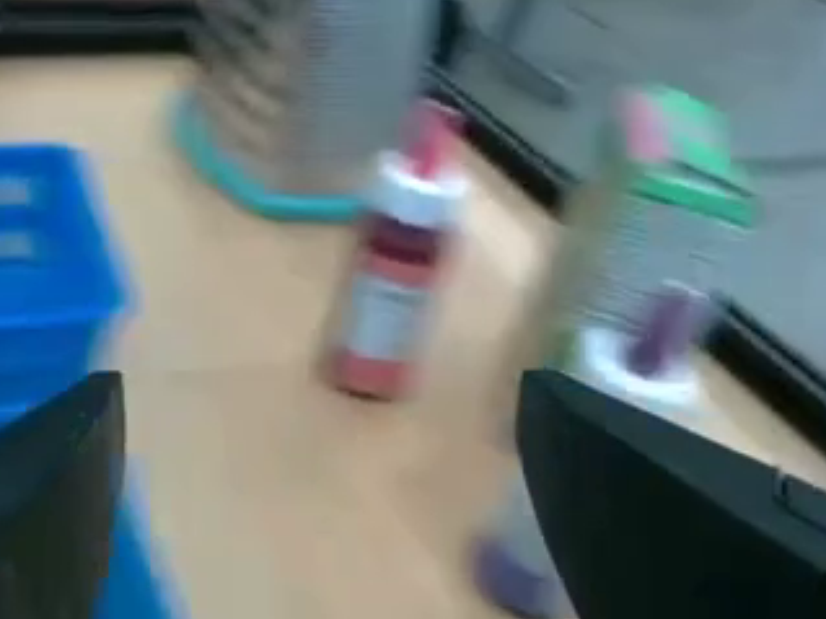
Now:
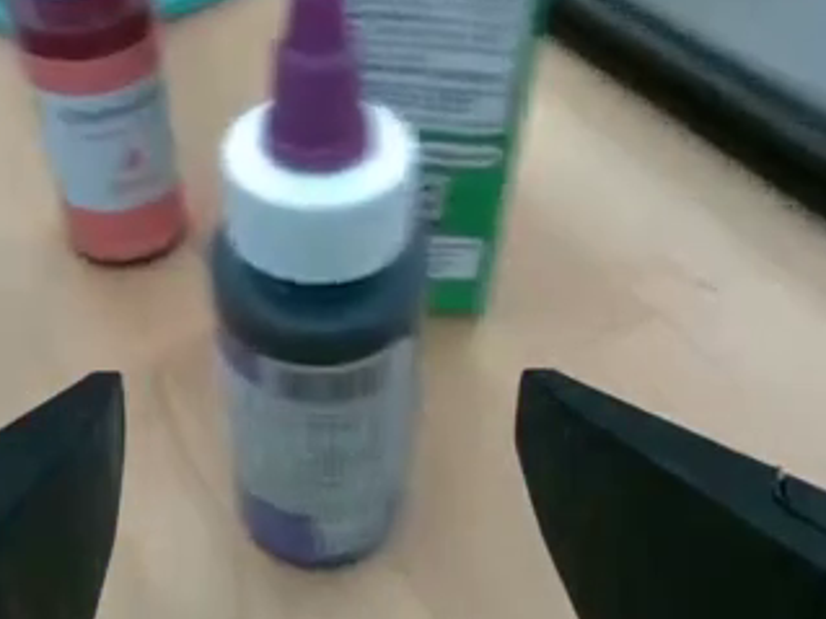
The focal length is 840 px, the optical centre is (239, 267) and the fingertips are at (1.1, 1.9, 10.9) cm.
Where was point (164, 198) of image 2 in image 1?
[407, 359]
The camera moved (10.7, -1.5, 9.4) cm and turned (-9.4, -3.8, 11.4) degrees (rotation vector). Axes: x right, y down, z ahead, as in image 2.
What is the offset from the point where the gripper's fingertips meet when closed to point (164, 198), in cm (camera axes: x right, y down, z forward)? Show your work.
Match in image 1: (407, 359)
Lens distortion: small
Corrected for the turn = (407, 359) rotated by (9.4, 3.8, -11.4) degrees = (467, 181)
Parallax in x = 467 - 164 = 303 px
Pixels from centre = 467 - 239 = 228 px
Depth = (focal length * move right - pixels from centre * move ahead) / parallax = (840 * 10.7 - 228 * 9.4) / 303 = (8988 - 2143.2) / 303 = 6844.8 / 303 = 22.6 cm
Right of the camera = (x - centre x) * depth / focal length = (164 - 239) * 22.6 / 840 = -2.0 cm
Down from the camera = (y - centre y) * depth / focal length = (198 - 267) * 22.6 / 840 = -1.9 cm
From the fingertips = (right, down, depth) - fingertips = (-2.0, -1.9, 22.6) - (1.1, 1.9, 10.9) = (-3.1, -3.8, 11.7) cm
Between the fingers? no
